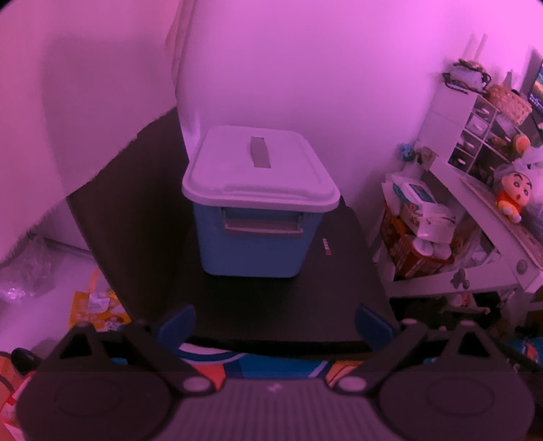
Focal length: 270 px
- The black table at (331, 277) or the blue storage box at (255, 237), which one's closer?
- Looks like the blue storage box.
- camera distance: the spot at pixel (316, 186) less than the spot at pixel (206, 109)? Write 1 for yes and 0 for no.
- 1
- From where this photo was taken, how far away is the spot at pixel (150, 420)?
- It's about 3.9 centimetres away.
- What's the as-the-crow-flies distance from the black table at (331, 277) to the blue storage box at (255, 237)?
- Roughly 15.0 centimetres.
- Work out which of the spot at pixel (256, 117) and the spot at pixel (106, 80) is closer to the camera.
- The spot at pixel (106, 80) is in front.
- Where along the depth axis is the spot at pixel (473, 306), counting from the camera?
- The camera is 69.7 centimetres from the spot at pixel (473, 306).
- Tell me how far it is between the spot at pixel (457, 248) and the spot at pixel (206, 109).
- About 69.5 centimetres, straight-line.
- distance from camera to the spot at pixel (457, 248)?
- It's about 54.2 centimetres away.
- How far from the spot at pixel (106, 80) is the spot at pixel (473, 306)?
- ~112.1 centimetres
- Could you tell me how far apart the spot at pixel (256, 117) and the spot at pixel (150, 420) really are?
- That's roughly 60.3 centimetres.
